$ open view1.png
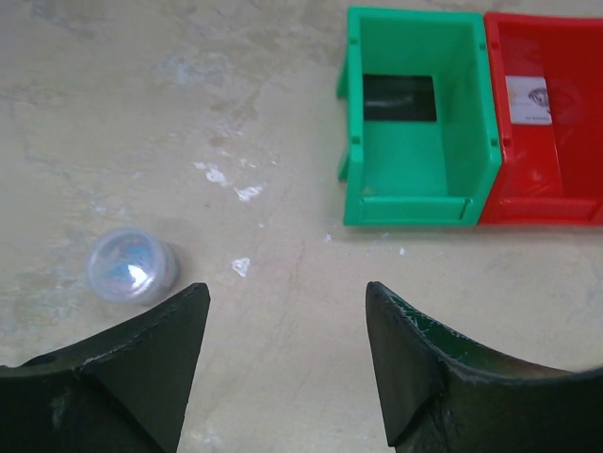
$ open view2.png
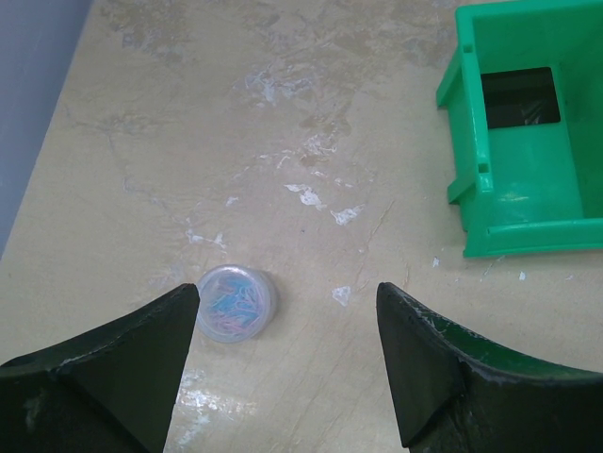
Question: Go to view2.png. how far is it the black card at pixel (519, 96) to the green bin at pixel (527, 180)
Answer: 0.078m

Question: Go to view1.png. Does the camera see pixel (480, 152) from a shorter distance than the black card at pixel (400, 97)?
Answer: Yes

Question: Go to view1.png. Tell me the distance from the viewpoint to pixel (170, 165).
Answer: Roughly 0.354m.

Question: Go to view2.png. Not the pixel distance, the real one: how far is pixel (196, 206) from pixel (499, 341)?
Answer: 0.290m or so.

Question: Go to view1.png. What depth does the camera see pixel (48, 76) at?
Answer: 0.367m or so.

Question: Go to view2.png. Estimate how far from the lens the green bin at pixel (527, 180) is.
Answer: That's 0.314m.

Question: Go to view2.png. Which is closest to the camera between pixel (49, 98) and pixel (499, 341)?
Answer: Should be pixel (499, 341).

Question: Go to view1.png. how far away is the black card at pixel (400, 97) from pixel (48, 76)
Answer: Around 0.360m.

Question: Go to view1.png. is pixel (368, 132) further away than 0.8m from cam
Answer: No

